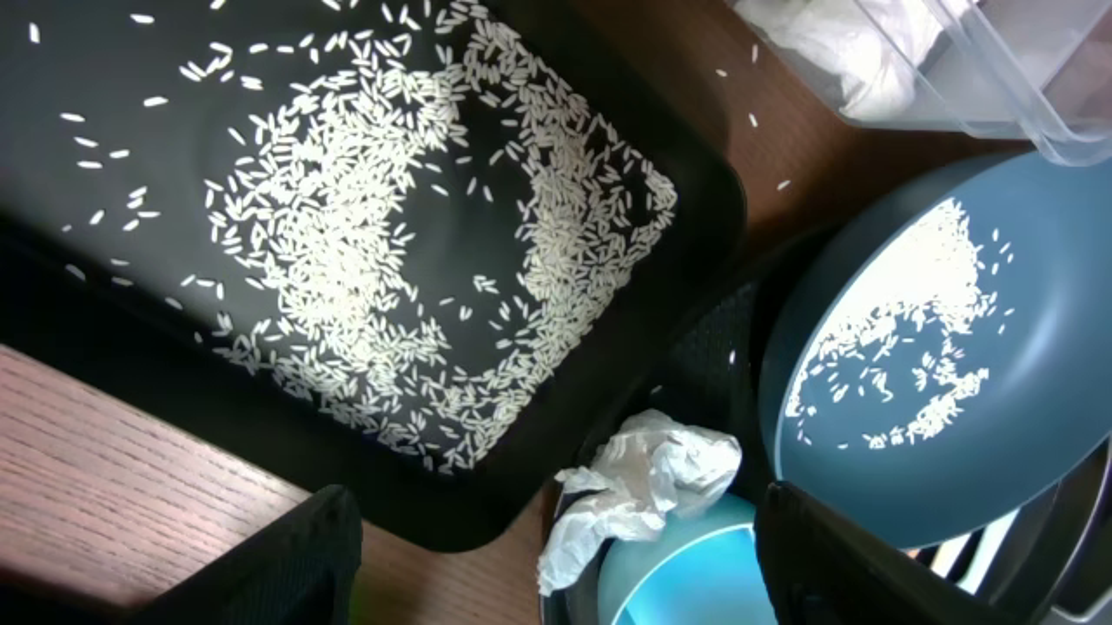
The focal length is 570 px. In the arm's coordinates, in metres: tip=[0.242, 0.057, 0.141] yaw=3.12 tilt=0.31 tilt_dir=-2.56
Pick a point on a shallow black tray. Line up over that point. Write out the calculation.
Shallow black tray: pixel (106, 335)
Spot straight below the gripper: (467, 299)
Error right in the image ≈ -0.126 m
Error up in the image ≈ -0.004 m
Image right, in the arm's axes = (cos(yaw), sin(yaw)) = (cos(3.12), sin(3.12)) = (-1.000, 0.022)
Image up, in the arm's axes = (-sin(yaw), cos(yaw)) = (-0.022, -1.000)
Move = error right × image right + error up × image up = -0.126 × (-1.000, 0.022) + (-0.004) × (-0.022, -1.000) = (0.126, 0.001) m
Target = tip + move = (0.242, 0.057) + (0.126, 0.001) = (0.368, 0.058) m
Distance to move = √(0.126² + 0.001²) = 0.126 m
Lined up before the move (within 0.02 m)? 0.126 ≥ 0.02, so no
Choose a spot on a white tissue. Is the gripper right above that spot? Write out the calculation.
White tissue: pixel (662, 471)
Spot straight below the gripper: (467, 299)
Error right in the image ≈ 0.077 m
Error up in the image ≈ -0.071 m
Image right, in the arm's axes = (cos(yaw), sin(yaw)) = (cos(3.12), sin(3.12)) = (-1.000, 0.022)
Image up, in the arm's axes = (-sin(yaw), cos(yaw)) = (-0.022, -1.000)
Move = error right × image right + error up × image up = 0.077 × (-1.000, 0.022) + (-0.071) × (-0.022, -1.000) = (-0.075, 0.073) m
Target = tip + move = (0.242, 0.057) + (-0.075, 0.073) = (0.167, 0.130) m
Distance to move = √((-0.075)² + 0.073²) = 0.105 m
Lined up (within 0.02 m)? 0.105 ≥ 0.02, so no
